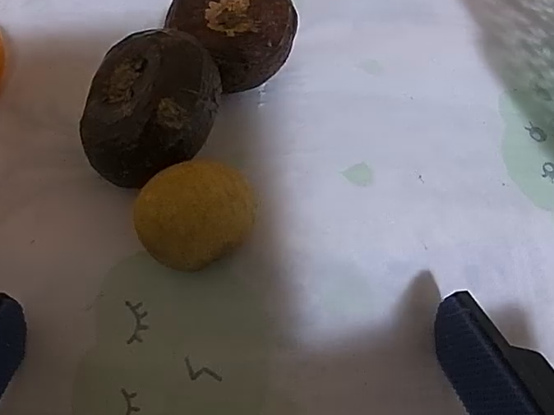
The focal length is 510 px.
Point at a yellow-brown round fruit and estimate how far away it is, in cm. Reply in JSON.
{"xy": [196, 210], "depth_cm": 10.9}
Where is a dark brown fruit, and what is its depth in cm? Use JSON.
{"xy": [154, 92], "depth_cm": 11.8}
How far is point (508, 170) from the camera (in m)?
0.135
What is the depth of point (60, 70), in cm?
16.2
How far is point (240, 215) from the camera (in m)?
0.110
